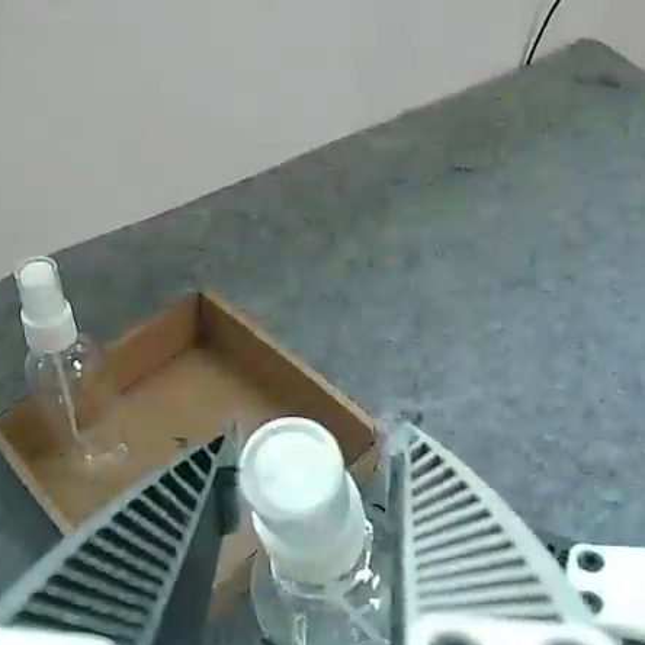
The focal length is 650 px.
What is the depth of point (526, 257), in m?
0.475
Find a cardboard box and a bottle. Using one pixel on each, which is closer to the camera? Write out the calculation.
Cardboard box: pixel (193, 371), depth ≈ 42.3 cm
Bottle: pixel (64, 369), depth ≈ 31.9 cm
Depths: 31.9 < 42.3
Closer to the camera: bottle
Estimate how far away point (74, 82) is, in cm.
43.1
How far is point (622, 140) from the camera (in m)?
0.561
